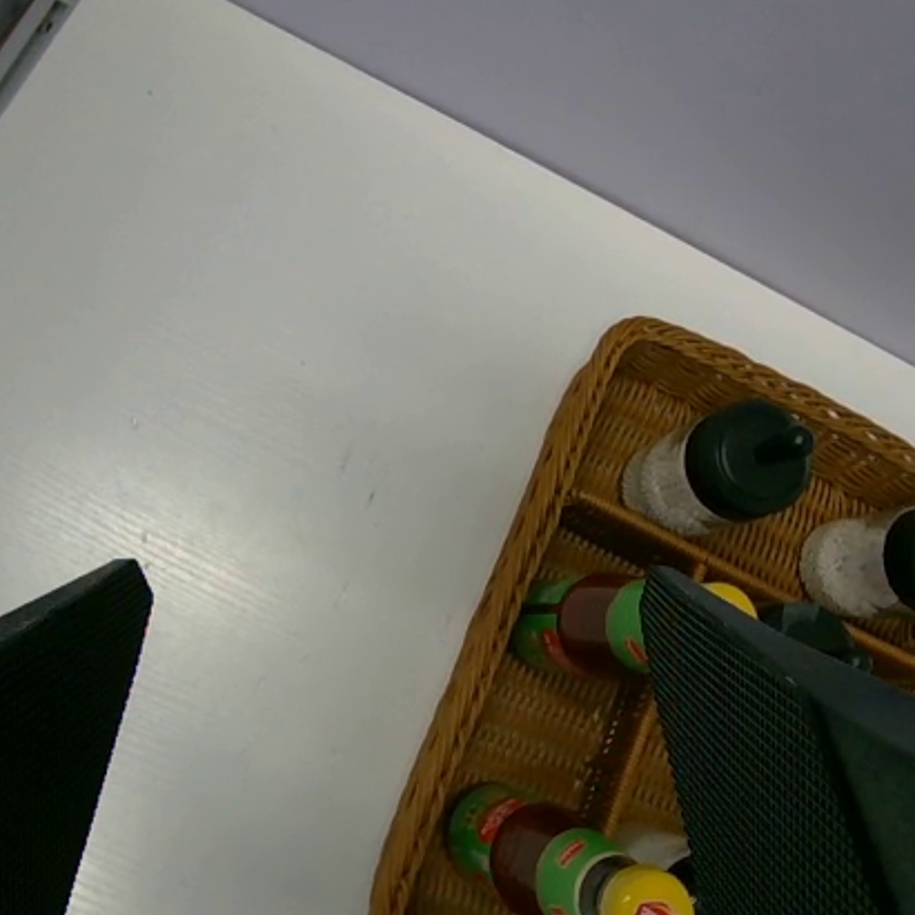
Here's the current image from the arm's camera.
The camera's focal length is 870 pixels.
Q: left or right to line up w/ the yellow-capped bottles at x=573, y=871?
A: For alignment with the yellow-capped bottles at x=573, y=871, the direction of travel is right.
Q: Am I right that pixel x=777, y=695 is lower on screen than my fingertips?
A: Yes.
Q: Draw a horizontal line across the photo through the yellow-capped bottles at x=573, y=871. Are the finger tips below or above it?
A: In the photo, the finger tips are above the yellow-capped bottles at x=573, y=871.
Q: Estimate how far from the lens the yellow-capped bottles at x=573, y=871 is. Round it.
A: In this image, the depth of the yellow-capped bottles at x=573, y=871 is roughly 35 centimeters.
